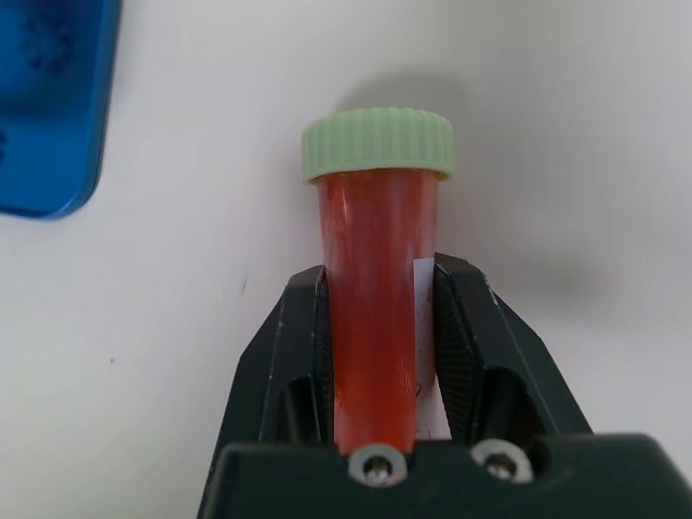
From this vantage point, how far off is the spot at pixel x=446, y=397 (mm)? 85 mm.
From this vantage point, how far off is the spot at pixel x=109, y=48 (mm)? 113 mm.
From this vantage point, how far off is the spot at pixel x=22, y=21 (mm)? 111 mm.
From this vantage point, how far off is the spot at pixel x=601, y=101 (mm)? 101 mm.
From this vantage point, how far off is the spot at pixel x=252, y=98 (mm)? 111 mm.
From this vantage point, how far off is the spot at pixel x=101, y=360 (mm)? 125 mm.
